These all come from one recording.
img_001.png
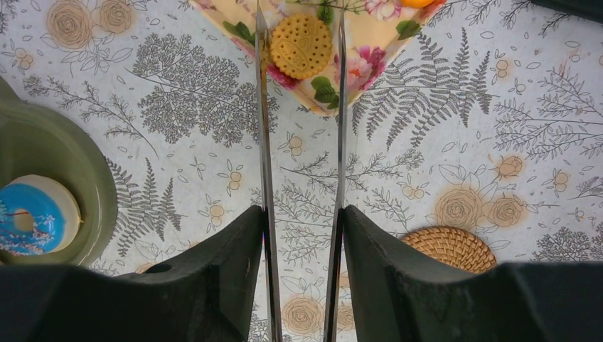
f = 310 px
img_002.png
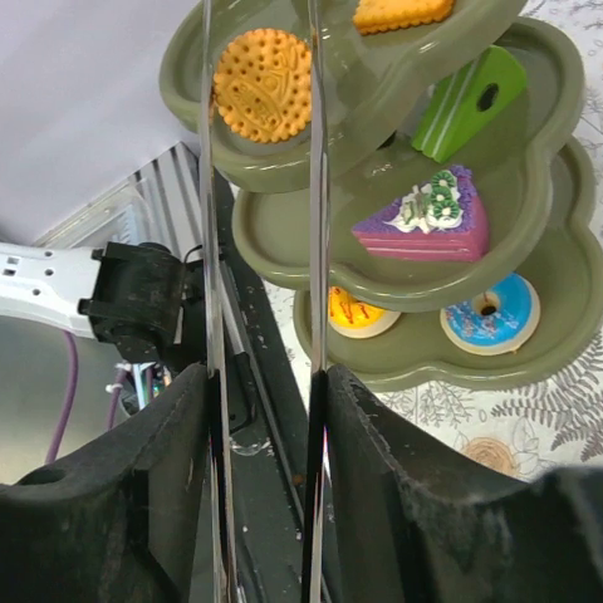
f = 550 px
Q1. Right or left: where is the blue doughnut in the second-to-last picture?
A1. Left.

